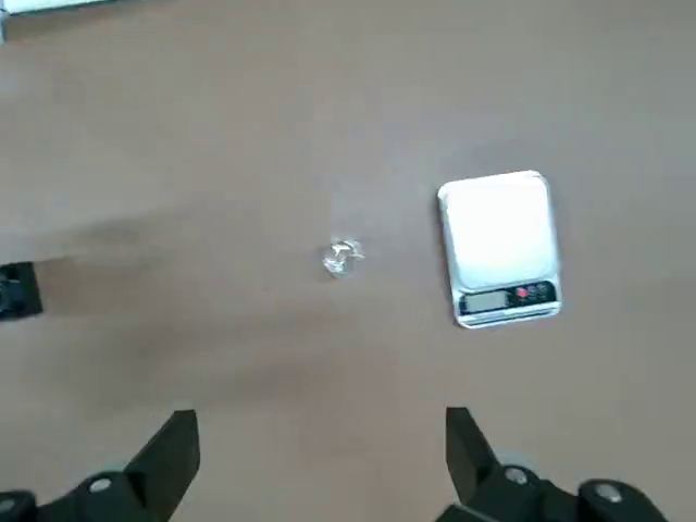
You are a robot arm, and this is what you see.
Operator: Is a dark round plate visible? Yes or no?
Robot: no
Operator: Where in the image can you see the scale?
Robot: (500,249)
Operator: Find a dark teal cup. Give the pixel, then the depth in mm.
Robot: no dark teal cup in this image
